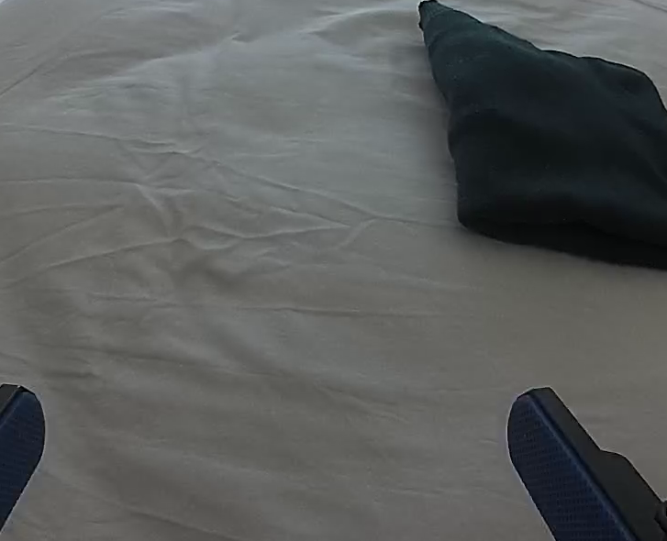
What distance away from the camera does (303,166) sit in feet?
1.115

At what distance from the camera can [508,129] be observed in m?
0.349

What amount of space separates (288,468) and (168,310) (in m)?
0.094

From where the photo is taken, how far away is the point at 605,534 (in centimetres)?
7.5

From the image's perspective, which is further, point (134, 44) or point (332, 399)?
point (134, 44)

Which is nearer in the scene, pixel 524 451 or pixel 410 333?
pixel 524 451

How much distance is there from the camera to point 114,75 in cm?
38.4

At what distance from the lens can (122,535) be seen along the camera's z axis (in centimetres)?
18.4

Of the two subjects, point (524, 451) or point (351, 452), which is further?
point (351, 452)

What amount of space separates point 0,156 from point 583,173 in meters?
0.380

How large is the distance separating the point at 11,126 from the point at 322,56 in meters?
0.257

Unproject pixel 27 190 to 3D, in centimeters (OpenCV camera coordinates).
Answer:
(-17.9, -4.5, 29.1)

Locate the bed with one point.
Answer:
(199, 207)

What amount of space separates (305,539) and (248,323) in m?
0.104

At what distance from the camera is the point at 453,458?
0.227 m

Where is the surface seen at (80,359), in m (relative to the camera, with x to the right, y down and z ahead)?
(-0.111, 0.041, 0.229)

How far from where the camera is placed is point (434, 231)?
0.319 meters

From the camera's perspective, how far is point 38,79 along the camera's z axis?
369 millimetres
